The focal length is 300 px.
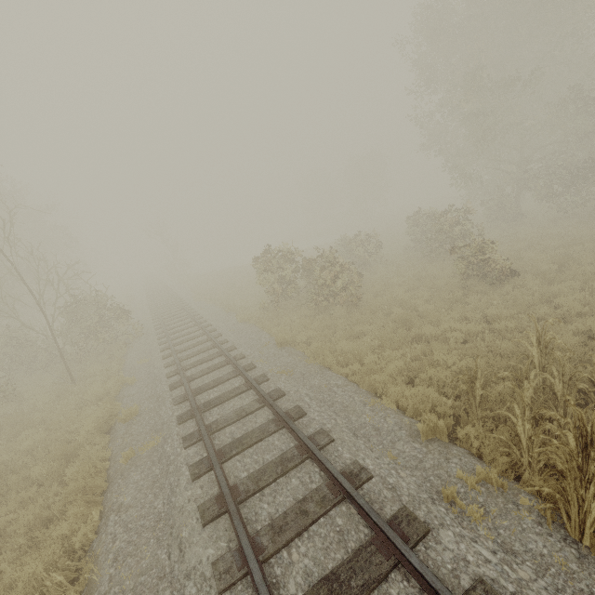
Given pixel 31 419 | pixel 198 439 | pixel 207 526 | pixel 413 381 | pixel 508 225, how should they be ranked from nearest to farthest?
pixel 207 526 < pixel 198 439 < pixel 413 381 < pixel 31 419 < pixel 508 225

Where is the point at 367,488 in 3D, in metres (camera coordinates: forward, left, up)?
(4.47, -1.06, -2.87)

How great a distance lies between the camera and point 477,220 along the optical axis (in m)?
25.0

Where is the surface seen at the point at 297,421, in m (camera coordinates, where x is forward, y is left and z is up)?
(6.31, 0.01, -2.63)

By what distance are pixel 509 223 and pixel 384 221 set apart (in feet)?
88.2

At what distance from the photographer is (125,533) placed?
494 centimetres

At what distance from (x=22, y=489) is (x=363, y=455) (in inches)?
310

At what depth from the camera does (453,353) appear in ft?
26.1

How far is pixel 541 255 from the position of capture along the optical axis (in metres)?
12.7

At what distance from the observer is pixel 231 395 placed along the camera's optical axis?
7.83m

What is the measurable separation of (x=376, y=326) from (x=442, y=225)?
8.69 m

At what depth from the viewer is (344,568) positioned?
352cm

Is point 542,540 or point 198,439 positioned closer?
point 542,540

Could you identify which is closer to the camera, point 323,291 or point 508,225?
point 323,291

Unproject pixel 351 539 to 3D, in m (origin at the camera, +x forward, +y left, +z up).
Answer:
(3.86, -0.70, -3.14)

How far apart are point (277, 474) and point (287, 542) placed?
113cm

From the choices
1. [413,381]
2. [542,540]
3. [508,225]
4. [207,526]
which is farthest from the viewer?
[508,225]

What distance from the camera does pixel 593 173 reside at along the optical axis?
1675 centimetres

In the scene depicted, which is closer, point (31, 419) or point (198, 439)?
point (198, 439)

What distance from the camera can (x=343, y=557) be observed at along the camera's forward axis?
369 cm

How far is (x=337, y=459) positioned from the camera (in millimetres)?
5102
